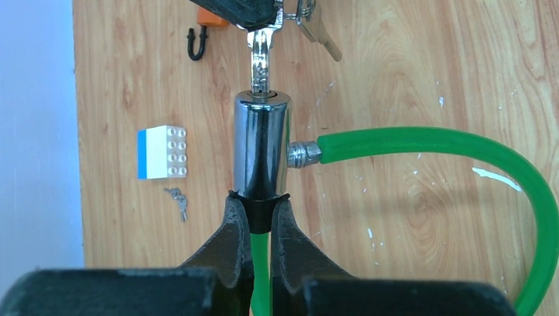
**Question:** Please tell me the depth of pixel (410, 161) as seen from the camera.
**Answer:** Maybe 287 millimetres.

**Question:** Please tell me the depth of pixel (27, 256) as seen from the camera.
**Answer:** Maybe 503 millimetres.

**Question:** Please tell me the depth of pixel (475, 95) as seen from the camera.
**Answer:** Maybe 264 millimetres.

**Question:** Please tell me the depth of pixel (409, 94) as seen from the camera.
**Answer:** Maybe 290 millimetres.

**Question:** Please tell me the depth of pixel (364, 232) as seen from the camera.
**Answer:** Maybe 304 millimetres.

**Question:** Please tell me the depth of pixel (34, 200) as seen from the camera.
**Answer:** Maybe 524 millimetres.

